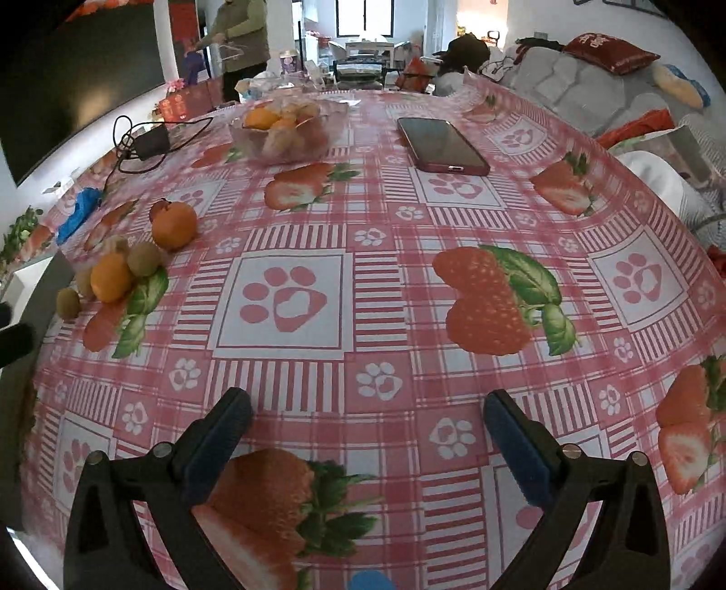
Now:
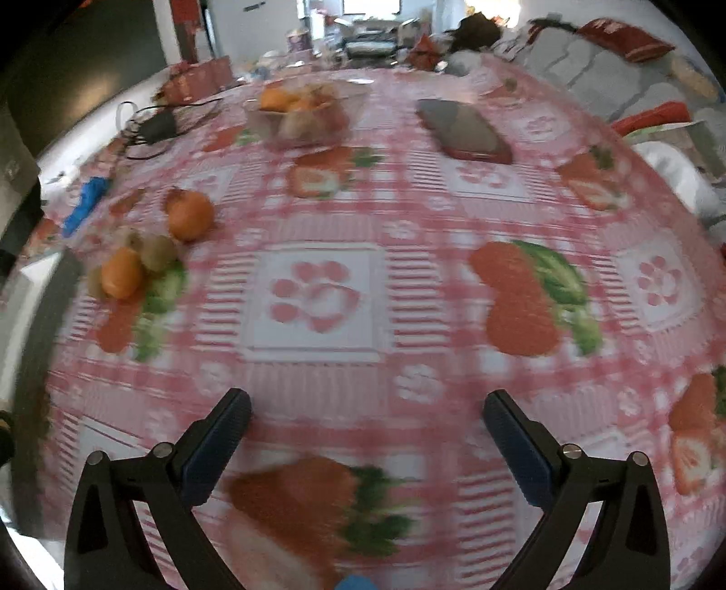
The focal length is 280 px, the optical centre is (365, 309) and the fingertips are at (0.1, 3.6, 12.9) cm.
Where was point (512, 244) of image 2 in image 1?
[482, 249]
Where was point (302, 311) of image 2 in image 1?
[272, 312]
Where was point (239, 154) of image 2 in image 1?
[225, 170]
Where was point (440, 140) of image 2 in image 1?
[416, 155]
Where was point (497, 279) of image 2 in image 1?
[465, 282]
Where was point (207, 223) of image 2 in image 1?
[191, 233]
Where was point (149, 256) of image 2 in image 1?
[134, 261]
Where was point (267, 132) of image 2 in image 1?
[252, 149]
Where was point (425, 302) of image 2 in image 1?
[390, 304]
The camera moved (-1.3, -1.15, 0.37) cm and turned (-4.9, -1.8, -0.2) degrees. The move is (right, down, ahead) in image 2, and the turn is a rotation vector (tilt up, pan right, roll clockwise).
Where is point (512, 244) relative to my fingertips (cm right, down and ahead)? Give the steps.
Match in image 1: (482, 249)
Lens distortion: too large to triangulate
Estimated depth ≈ 15.9 cm
Right of the camera ≈ 9.4 cm
Down from the camera ≈ -4.2 cm
From the fingertips = (right, down, depth) − fingertips = (9.4, -4.2, 15.9) − (0.1, 3.6, 12.9) = (9.3, -7.8, 3.0) cm
Between the fingers? no
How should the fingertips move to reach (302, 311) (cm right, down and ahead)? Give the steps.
Match in image 1: (272, 312)
Lens distortion: small
With the camera's turn undone = (272, 312) rotated by (4.9, 1.8, 0.2) degrees = (281, 288)
Disparity in y = 288 − 311 = -23 px
Pixels from centre = 288 − 309 = -21 px
Depth = (focal length × move down − pixels from centre × move ahead) / disparity = (280 × (-1.15) − (-21) × 0.37) / (-23) = (-322 − (-7.77)) / (-23) = -314.23 / (-23) = 13.7 cm
Right of the camera = (x − centre x) × depth / focal length = (302 − 365) × 13.7 / 280 = -3.1 cm
Down from the camera = (y − centre y) × depth / focal length = (311 − 309) × 13.7 / 280 = 0.1 cm
From the fingertips = (right, down, depth) − fingertips = (-3.1, 0.1, 13.7) − (0.1, 3.6, 12.9) = (-3.2, -3.5, 0.8) cm
Between the fingers? no
